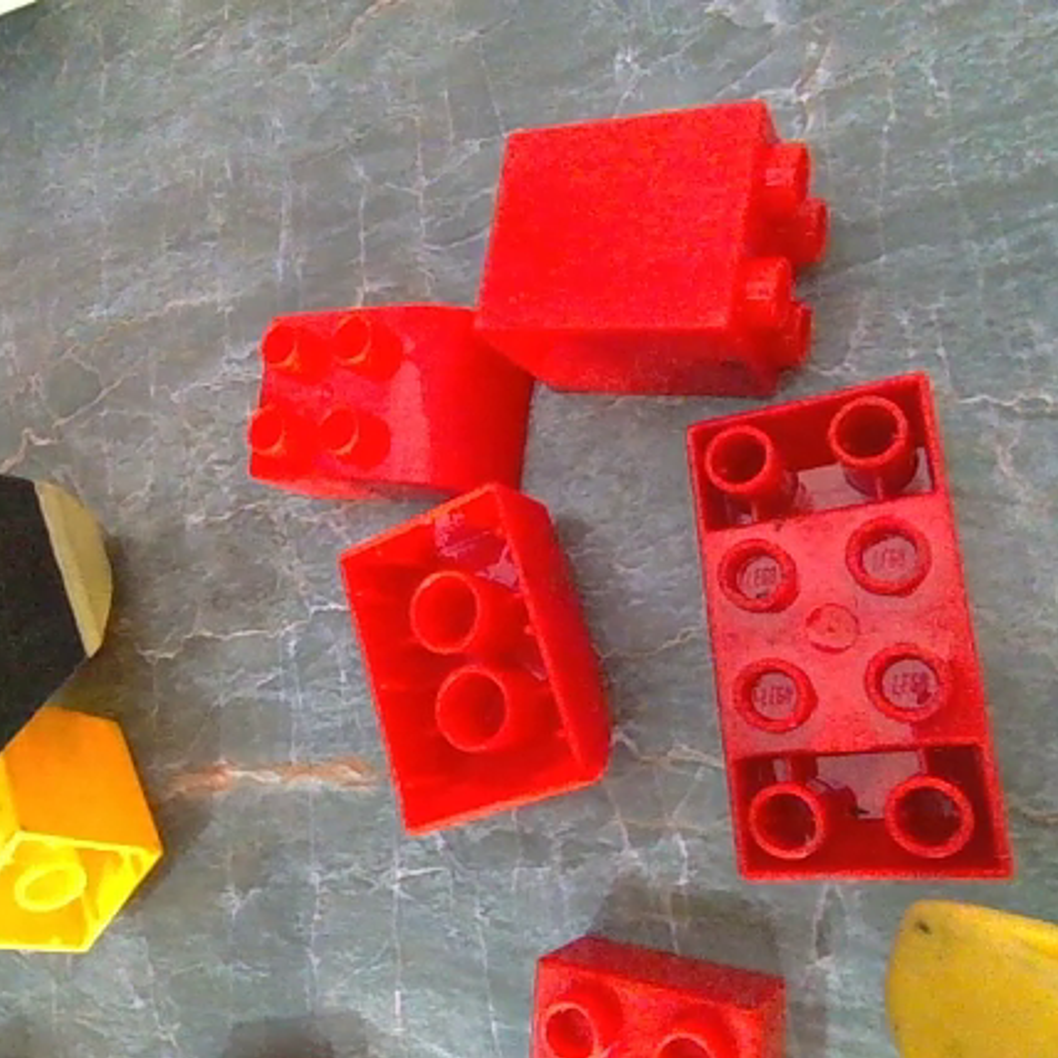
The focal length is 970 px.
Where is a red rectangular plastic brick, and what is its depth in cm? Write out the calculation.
Location: (849, 681)
Endpoints: (809, 402), (876, 876)
Size in the image = √((876 - 809)² + (876 - 402)²) = 479 px
True size ≈ 6.2 cm
Depth = focal length · true size / size in the image = 970 · 6.2 / 479 = 12.6 cm
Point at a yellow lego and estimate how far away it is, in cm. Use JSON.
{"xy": [40, 846], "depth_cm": 17.9}
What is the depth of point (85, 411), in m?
0.24
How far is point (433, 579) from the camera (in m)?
0.15
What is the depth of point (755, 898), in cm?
14.4
